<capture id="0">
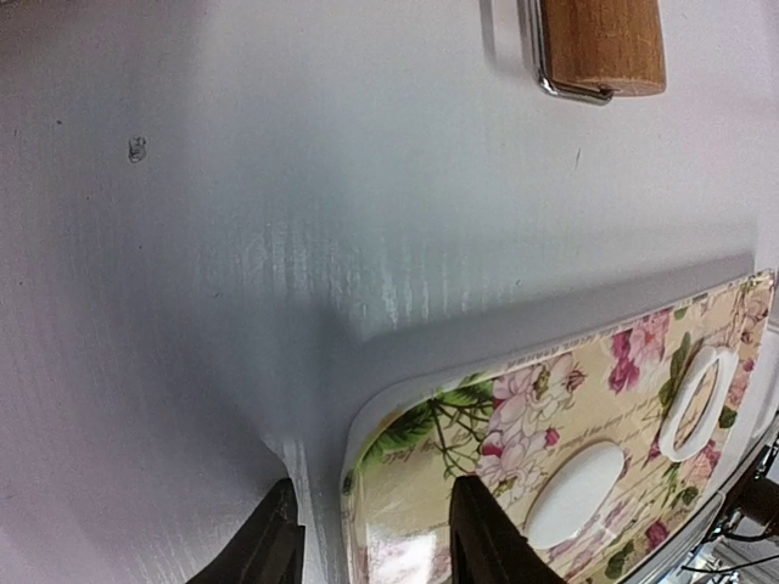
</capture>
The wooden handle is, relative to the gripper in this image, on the right.
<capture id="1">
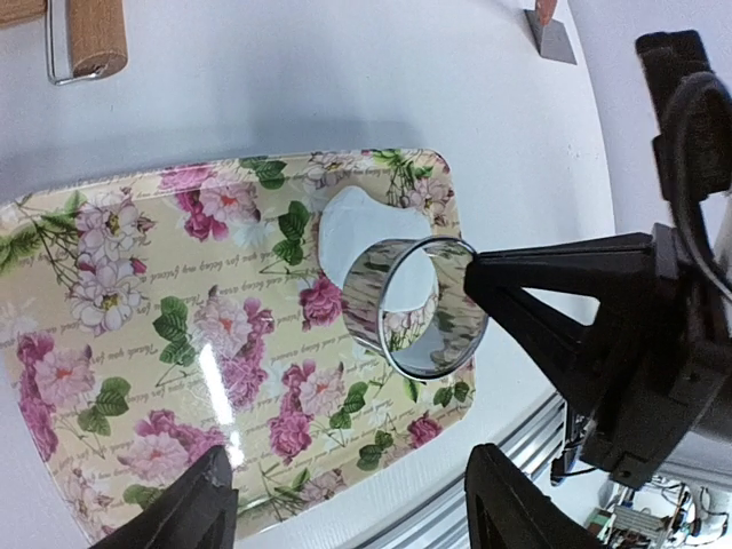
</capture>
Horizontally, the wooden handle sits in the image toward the left.
